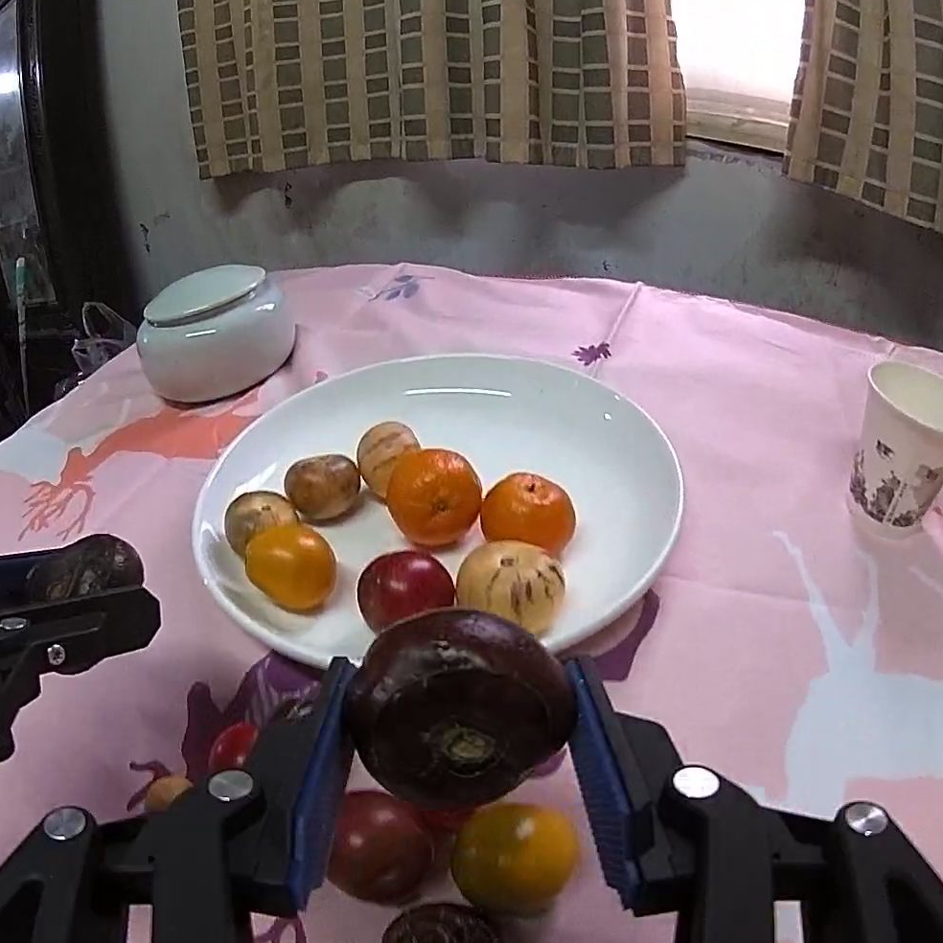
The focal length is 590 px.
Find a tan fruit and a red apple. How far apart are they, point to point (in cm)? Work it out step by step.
Tan fruit: at (513, 583), depth ≈ 23.1 cm
Red apple: at (396, 586), depth ≈ 23.3 cm
Offset in the image plane ≈ 4.6 cm
Depth offset = 23.3 - 23.1 = 0.2 cm
Distance = sqrt(offset in the image plane^2 + depth offset^2) = sqrt(4.6^2 + 0.2^2) = 4.6 cm
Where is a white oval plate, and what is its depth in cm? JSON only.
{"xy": [513, 414], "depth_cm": 36.9}
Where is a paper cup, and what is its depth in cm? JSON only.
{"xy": [923, 435], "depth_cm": 22.5}
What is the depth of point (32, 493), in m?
0.36
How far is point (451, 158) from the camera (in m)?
0.79
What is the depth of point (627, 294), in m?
0.50
